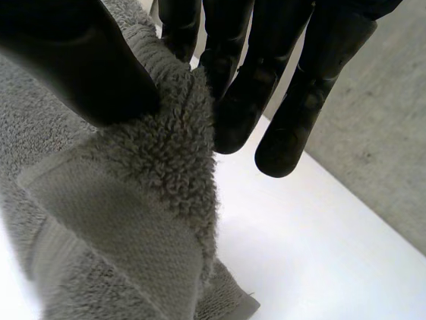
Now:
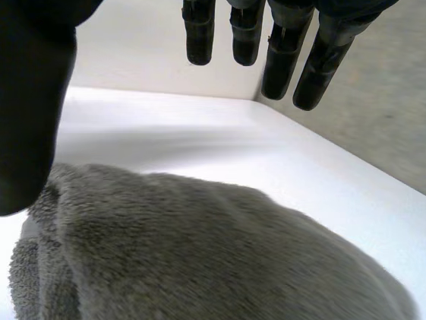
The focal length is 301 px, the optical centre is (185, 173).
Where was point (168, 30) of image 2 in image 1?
out of view
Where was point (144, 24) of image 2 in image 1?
out of view
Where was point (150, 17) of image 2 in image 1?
out of view
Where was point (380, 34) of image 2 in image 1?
out of view
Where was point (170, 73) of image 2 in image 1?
out of view
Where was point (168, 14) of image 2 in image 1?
out of view
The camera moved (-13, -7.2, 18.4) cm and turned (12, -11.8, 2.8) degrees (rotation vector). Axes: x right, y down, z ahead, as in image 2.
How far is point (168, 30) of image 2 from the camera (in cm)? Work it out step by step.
Match in image 1: out of view, so can't triangulate
Depth: about 63.7 cm
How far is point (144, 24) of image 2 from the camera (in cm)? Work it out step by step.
Match in image 1: out of view, so can't triangulate
Depth: about 60.6 cm
